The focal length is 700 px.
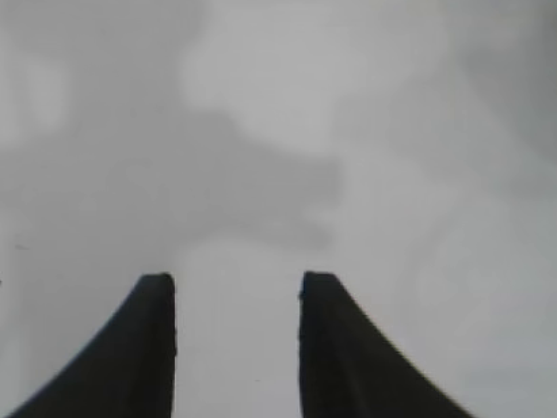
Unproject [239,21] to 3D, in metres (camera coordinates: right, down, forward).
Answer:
(-0.017, -0.082, 0.300)

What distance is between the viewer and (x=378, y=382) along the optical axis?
0.087 meters

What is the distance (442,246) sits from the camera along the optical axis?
330mm

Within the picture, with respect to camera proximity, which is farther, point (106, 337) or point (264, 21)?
point (264, 21)

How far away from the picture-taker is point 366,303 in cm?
33.3

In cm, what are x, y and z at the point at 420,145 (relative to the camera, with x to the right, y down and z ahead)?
(6.4, -2.9, 31.8)

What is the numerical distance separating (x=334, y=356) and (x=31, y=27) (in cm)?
25.0

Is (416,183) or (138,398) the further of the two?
(416,183)

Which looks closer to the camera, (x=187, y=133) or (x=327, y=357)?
(x=327, y=357)

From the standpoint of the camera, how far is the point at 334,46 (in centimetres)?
30.6

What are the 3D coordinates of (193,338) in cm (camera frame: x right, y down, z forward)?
(-4.0, 6.0, 33.0)

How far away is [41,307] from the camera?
1.054ft

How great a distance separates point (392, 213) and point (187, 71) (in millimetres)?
113

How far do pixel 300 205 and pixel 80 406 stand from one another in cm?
24.4

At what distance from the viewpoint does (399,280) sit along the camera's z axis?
0.332m

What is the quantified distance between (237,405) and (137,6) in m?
0.190

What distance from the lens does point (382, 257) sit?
1.078ft

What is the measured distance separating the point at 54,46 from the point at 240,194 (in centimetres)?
10.4

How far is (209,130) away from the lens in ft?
1.016

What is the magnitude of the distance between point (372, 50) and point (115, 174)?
12.6 cm

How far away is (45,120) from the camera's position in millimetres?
303
